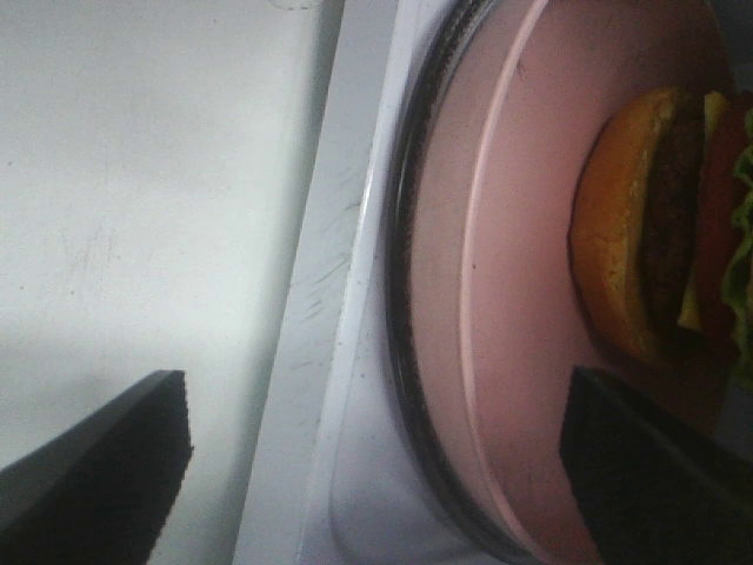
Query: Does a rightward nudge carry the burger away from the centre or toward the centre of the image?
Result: away from the centre
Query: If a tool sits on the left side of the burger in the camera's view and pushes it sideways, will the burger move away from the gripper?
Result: yes
